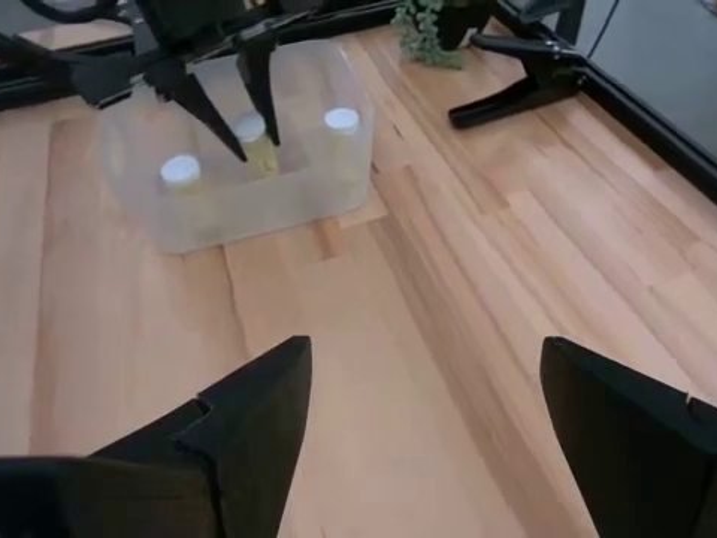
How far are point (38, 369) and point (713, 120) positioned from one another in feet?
7.305

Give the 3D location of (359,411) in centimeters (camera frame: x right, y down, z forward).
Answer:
(0.1, 8.8, 29.9)

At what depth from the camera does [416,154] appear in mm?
447

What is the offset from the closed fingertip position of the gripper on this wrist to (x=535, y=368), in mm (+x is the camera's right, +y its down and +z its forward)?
(98, 45, 198)

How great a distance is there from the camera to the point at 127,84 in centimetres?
33.1

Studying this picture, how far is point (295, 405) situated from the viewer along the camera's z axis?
91mm

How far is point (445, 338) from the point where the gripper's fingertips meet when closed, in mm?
223

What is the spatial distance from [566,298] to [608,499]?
0.281 metres

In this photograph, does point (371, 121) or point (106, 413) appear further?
point (371, 121)

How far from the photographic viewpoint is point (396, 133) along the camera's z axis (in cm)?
46.9

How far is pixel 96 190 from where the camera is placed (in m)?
0.448

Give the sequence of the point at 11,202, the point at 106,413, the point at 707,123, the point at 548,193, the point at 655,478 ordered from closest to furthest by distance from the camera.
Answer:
the point at 655,478, the point at 106,413, the point at 548,193, the point at 11,202, the point at 707,123

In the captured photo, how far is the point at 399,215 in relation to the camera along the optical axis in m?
0.399

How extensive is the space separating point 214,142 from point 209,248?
0.136 meters

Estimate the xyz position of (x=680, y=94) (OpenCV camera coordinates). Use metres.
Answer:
(1.310, -0.708, 1.884)

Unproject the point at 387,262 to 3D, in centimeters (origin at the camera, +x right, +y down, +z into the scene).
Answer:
(2.3, -0.5, 37.0)

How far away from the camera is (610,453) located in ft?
0.253

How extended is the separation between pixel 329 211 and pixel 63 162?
275 millimetres

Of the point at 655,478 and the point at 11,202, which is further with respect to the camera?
the point at 11,202

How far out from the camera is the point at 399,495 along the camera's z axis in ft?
0.874

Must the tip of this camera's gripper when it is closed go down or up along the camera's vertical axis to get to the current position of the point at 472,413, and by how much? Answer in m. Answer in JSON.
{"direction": "down", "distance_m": 0.069}

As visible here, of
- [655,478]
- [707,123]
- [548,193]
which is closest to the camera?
[655,478]

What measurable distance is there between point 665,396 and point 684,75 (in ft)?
8.125

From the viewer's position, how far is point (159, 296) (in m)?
0.367

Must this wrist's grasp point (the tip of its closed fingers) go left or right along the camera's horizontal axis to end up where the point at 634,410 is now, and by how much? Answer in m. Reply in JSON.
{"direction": "right", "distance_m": 0.025}

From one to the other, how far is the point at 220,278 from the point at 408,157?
0.199 metres

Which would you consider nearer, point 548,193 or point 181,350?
point 181,350
